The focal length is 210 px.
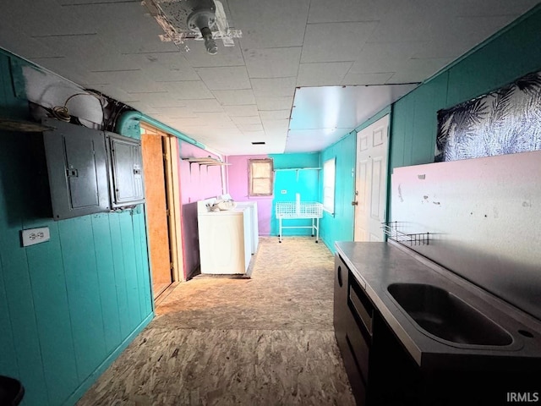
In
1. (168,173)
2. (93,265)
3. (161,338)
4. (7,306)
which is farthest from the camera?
(168,173)

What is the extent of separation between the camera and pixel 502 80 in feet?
3.41

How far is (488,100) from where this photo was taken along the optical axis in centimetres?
110

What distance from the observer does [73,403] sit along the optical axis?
138cm

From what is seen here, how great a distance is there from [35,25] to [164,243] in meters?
2.56

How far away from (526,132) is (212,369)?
2338 millimetres

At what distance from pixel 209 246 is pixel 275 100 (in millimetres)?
2341

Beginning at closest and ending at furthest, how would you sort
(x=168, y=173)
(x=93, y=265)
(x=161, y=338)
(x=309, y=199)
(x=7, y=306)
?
(x=7, y=306)
(x=93, y=265)
(x=161, y=338)
(x=168, y=173)
(x=309, y=199)

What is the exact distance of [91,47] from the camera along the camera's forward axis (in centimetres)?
110

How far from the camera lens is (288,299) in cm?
259

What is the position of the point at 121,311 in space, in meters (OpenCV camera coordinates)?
(-1.30, 0.95, 1.85)

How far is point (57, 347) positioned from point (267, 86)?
2193 mm

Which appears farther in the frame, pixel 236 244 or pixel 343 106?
pixel 236 244

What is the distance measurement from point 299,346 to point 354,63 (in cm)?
219

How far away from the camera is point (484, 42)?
1109mm

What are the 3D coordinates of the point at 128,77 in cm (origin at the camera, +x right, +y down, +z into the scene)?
(-94, -83, 141)

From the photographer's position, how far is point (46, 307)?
126 centimetres

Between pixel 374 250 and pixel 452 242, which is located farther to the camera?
pixel 374 250

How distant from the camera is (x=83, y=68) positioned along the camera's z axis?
1297 millimetres

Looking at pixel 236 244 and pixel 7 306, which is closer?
pixel 7 306

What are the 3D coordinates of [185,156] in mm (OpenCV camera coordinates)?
(-1286, -710, 3221)

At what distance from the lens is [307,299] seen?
260 centimetres

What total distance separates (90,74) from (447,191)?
234 cm
